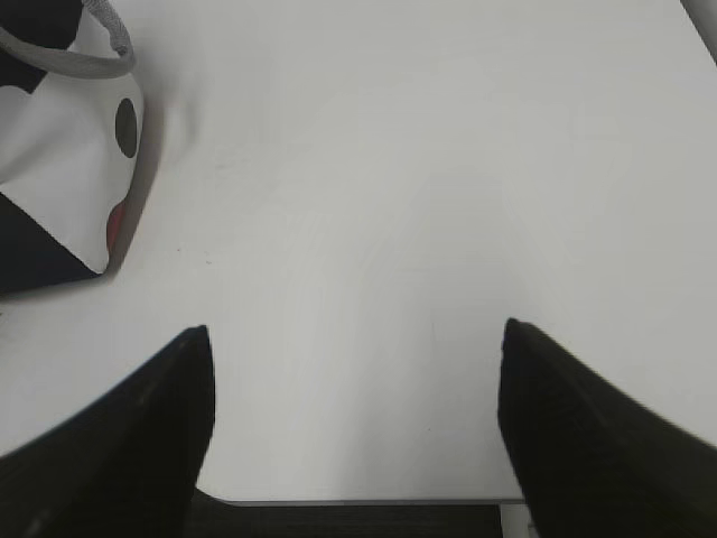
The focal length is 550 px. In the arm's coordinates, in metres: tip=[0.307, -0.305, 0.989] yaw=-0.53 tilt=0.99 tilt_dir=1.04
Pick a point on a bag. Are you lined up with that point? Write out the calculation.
Bag: pixel (71, 105)
Where the gripper would land, going straight down: (351, 511)
Offset right in the image ≈ -0.187 m
Offset up in the image ≈ 0.244 m
Image right, in the arm's axes = (cos(yaw), sin(yaw)) = (cos(-0.53), sin(-0.53)) = (0.863, -0.506)
Image up, in the arm's axes = (-sin(yaw), cos(yaw)) = (0.506, 0.863)
Move = offset right × image right + offset up × image up = -0.187 × (0.863, -0.506) + 0.244 × (0.506, 0.863) = (-0.038, 0.305) m
Target = tip + move = (0.307, -0.305) + (-0.038, 0.305) = (0.269, 0.000) m
Distance to move = √((-0.038)² + 0.305²) = 0.307 m
Lined up (within 0.02 m)? 0.307 ≥ 0.02, so no
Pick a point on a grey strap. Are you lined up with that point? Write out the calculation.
Grey strap: pixel (63, 62)
Where the gripper would land, going straight down: (351, 511)
Offset right in the image ≈ -0.179 m
Offset up in the image ≈ 0.246 m
Image right, in the arm's axes = (cos(yaw), sin(yaw)) = (cos(-0.53), sin(-0.53)) = (0.863, -0.506)
Image up, in the arm's axes = (-sin(yaw), cos(yaw)) = (0.506, 0.863)
Move = offset right × image right + offset up × image up = -0.179 × (0.863, -0.506) + 0.246 × (0.506, 0.863) = (-0.030, 0.303) m
Target = tip + move = (0.307, -0.305) + (-0.030, 0.303) = (0.277, -0.002) m
Distance to move = √((-0.030)² + 0.303²) = 0.304 m
Lined up (within 0.02 m)? 0.304 ≥ 0.02, so no
